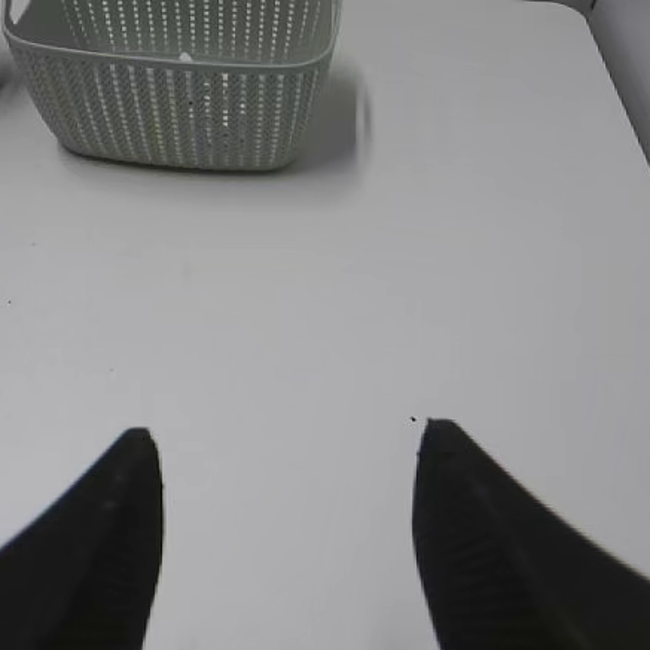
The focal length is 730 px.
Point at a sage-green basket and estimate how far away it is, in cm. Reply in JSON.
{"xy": [185, 112], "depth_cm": 44.0}
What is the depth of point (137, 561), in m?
0.10
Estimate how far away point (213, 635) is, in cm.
30.6
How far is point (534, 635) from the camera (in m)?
0.07
